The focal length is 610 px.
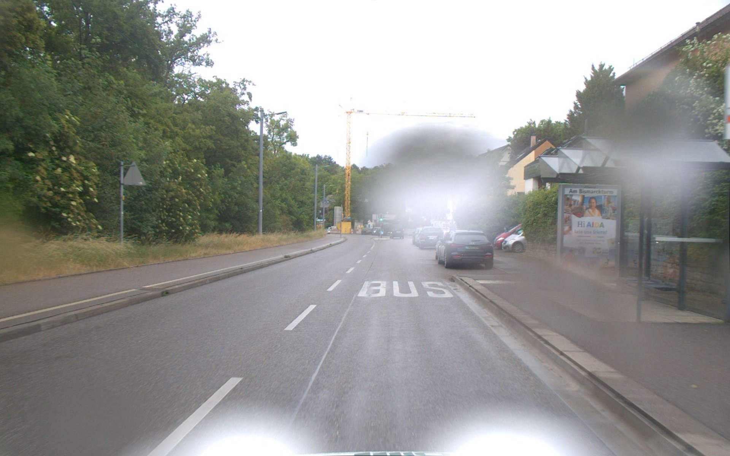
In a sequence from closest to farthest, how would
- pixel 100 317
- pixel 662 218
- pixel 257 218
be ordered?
pixel 100 317, pixel 662 218, pixel 257 218

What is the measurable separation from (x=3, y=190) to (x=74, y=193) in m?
2.00

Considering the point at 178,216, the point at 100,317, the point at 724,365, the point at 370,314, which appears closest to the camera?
the point at 724,365

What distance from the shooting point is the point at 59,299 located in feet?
35.5

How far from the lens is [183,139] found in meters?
36.1

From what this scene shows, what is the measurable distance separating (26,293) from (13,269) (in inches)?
92.4

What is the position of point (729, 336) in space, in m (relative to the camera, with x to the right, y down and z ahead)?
(4.64, 1.38, 7.95)

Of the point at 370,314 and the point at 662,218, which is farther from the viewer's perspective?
the point at 662,218

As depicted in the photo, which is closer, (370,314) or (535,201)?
(370,314)

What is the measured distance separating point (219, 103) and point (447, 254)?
2407cm

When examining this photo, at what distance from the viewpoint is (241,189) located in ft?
137

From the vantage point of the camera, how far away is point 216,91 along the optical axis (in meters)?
43.7

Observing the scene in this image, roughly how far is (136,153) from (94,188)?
3020 mm

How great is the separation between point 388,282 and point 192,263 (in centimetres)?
846

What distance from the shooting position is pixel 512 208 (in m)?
45.9

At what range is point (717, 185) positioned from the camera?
12811 mm

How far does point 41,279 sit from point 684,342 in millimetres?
12960

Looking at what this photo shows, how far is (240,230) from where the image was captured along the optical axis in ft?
138

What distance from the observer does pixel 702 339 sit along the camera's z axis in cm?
762

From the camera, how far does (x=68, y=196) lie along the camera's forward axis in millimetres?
18074

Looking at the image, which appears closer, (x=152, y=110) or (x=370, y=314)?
(x=370, y=314)

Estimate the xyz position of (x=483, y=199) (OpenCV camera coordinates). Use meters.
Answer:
(10.38, -2.21, 56.53)

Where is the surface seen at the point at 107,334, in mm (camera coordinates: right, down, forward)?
(-3570, 1423, 8333)
